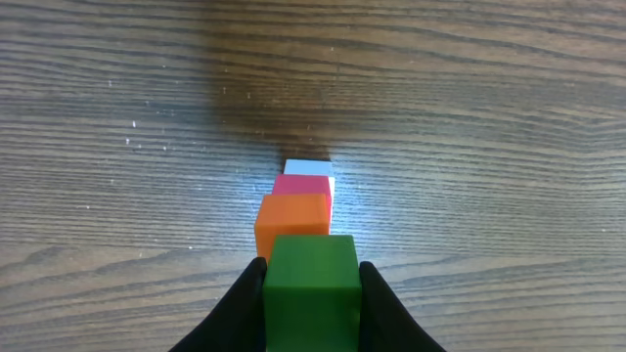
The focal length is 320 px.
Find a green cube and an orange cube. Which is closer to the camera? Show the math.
Green cube: pixel (311, 274), depth ≈ 8.5 cm
Orange cube: pixel (291, 224), depth ≈ 11.2 cm
Compare the depths: 8.5 < 11.2
Closer: green cube
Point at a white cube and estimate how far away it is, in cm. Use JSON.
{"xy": [310, 166], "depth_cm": 17.8}
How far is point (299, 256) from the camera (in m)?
0.092
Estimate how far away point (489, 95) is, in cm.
17.3
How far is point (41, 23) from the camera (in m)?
0.158
